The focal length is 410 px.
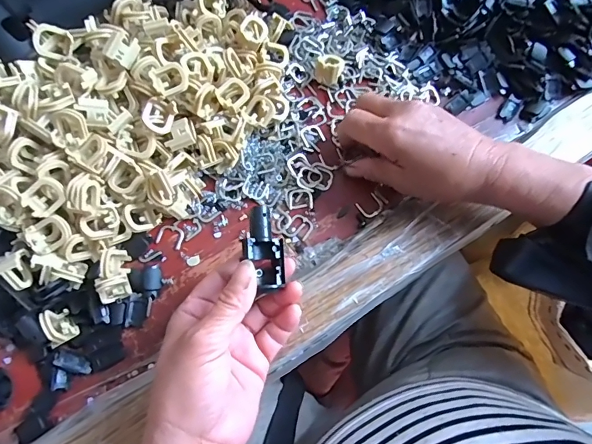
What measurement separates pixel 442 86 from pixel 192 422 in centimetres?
32.4

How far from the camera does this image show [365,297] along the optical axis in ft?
0.965

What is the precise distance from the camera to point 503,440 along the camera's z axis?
26.0 centimetres

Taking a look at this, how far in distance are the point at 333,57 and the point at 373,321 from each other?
281 millimetres

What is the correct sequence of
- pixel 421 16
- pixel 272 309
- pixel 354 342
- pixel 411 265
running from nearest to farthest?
pixel 272 309
pixel 411 265
pixel 421 16
pixel 354 342

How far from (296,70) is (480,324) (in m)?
0.315

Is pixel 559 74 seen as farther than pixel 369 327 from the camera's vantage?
No

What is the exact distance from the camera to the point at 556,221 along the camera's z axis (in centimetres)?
26.5

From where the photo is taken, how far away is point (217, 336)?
0.220 metres

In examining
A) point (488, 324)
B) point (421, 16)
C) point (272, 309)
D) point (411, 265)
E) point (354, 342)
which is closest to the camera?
point (272, 309)

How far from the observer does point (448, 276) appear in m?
0.443

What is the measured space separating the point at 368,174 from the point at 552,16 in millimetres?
220

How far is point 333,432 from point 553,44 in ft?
1.237

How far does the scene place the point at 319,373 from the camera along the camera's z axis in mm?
681

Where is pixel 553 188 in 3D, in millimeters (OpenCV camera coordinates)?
(157, -21, 255)

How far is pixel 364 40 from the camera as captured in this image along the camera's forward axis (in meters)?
0.364

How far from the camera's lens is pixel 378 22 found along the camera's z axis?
368mm

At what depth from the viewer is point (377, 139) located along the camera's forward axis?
28.4cm

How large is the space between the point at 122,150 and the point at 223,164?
0.073 meters

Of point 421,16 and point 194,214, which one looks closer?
point 194,214

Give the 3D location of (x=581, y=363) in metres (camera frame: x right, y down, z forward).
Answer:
(0.224, 0.111, 0.328)

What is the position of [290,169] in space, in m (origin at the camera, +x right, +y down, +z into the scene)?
(-0.005, -0.041, 0.330)

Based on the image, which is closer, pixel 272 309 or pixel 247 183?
pixel 272 309
